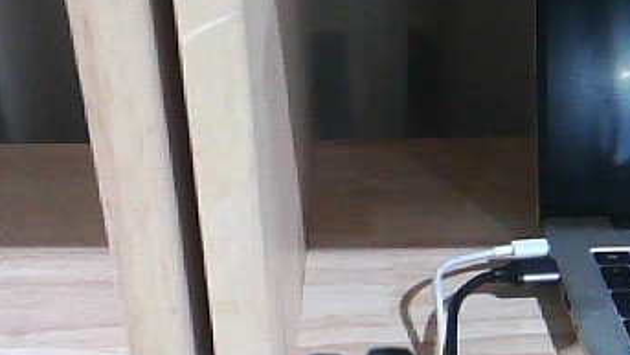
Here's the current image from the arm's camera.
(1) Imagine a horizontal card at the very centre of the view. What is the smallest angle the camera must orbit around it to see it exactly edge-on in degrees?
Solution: 26
